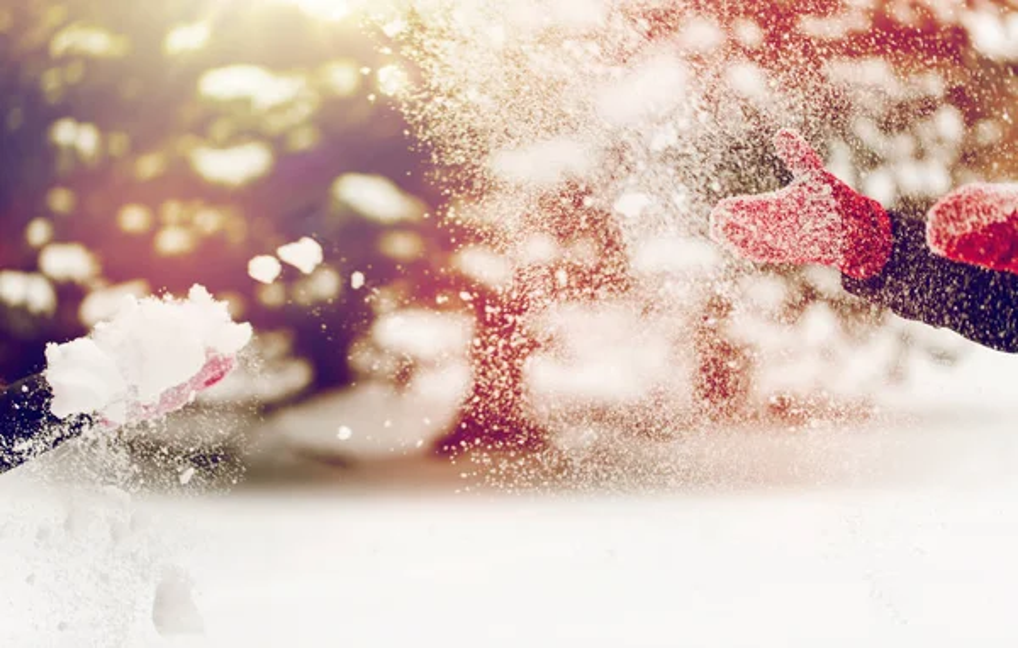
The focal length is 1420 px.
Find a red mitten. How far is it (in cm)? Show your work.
Position in the image: (806, 219)
Edges: (720, 202), (891, 236)
Size in pixels = sqrt((891 - 720)**2 + (236 - 202)**2) = 174 px
True size ~ 19.0 cm
Distance from the camera = focal length * true size / size in pixels = 1420 * 19.0 / 174 = 155.1 cm
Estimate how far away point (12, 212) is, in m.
1.464
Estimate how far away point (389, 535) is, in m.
1.447
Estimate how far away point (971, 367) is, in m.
1.607
